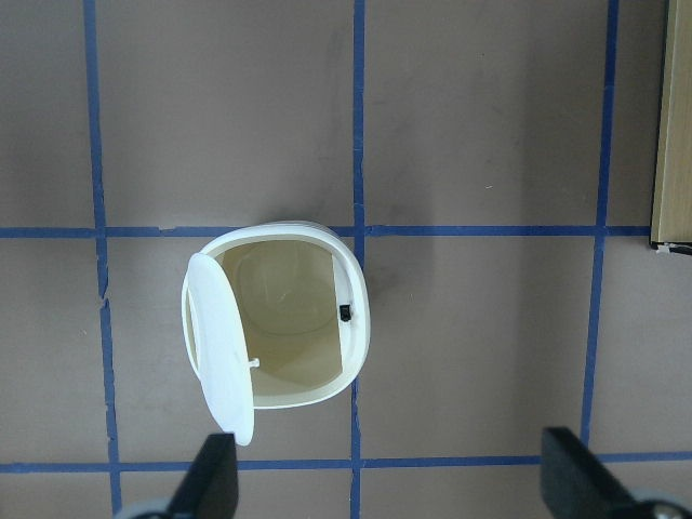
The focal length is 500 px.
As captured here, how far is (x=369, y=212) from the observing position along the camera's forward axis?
478 millimetres

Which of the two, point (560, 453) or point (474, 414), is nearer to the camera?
point (560, 453)

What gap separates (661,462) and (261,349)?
437 mm

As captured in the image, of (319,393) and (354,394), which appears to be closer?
(319,393)

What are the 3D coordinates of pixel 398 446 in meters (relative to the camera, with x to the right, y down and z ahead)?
(0.047, 0.195, 0.512)

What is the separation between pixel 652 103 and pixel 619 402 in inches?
11.82

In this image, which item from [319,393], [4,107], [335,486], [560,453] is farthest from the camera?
[335,486]

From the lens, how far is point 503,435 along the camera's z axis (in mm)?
515

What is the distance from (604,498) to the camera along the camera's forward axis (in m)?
0.110

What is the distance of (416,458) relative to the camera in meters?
0.515

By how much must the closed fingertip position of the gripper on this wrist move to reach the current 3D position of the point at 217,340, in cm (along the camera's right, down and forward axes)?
(-9.1, -1.0, 13.8)

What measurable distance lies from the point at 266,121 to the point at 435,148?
15.9 cm

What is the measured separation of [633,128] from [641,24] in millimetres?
95

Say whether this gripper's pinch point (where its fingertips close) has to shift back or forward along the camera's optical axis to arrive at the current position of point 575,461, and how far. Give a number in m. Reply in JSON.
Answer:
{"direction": "back", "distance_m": 0.036}

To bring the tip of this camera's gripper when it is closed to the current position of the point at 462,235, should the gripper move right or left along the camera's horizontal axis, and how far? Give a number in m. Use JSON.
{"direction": "right", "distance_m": 0.096}

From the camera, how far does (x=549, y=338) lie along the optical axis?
0.502 m

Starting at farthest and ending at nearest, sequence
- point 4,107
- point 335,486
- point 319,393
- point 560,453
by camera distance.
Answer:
point 335,486, point 4,107, point 319,393, point 560,453

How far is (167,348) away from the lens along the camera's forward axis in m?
0.490

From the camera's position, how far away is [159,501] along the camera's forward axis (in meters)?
0.512

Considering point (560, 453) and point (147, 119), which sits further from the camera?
point (147, 119)

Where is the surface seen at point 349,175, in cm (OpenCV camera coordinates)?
(-0.2, -7.6, 47.2)

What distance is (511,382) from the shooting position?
507 millimetres

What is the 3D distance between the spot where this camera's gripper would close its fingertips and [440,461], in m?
0.396

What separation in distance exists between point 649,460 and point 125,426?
1.783 ft

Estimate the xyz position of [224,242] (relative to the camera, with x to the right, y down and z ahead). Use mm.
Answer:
(-87, -9, 339)

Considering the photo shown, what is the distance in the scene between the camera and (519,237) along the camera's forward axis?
0.487 metres

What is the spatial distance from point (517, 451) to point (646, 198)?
0.936 ft
